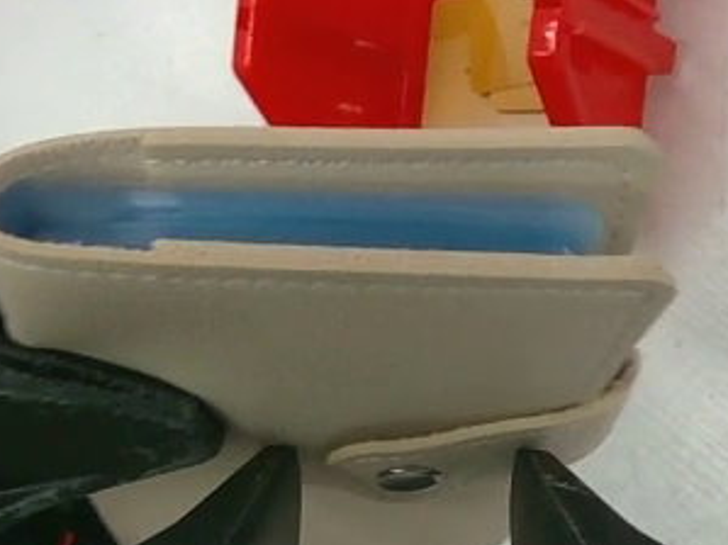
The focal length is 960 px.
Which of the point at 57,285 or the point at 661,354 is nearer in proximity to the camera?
the point at 57,285

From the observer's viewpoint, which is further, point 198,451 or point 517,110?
point 517,110

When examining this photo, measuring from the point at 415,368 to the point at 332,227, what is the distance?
0.073ft

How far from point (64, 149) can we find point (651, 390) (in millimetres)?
238

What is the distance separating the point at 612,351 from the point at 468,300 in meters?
0.021

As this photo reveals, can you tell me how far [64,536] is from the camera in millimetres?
488

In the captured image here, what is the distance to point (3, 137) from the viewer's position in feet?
1.836

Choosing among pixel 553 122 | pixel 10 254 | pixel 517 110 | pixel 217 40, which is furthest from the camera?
pixel 217 40

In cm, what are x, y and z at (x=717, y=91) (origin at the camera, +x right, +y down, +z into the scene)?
(10.9, -5.6, 29.3)

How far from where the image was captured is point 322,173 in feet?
0.347

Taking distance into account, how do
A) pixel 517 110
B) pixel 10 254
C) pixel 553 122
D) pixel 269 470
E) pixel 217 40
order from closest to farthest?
pixel 10 254, pixel 269 470, pixel 553 122, pixel 517 110, pixel 217 40

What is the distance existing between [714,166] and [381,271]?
220 millimetres

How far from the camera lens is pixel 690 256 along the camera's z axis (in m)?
0.296

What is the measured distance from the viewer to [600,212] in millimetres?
109

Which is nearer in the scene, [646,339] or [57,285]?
[57,285]

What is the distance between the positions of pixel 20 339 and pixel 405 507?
6.5cm

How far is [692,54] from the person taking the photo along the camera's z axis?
0.299 metres

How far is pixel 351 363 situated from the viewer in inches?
4.70

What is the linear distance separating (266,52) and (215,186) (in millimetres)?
219

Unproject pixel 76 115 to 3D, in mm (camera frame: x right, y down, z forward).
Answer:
(-148, -80, 513)

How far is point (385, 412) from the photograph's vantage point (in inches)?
5.11

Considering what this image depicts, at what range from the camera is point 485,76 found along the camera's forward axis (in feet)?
1.122

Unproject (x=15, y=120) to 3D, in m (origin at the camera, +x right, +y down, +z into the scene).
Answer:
(-0.192, -0.084, 0.551)
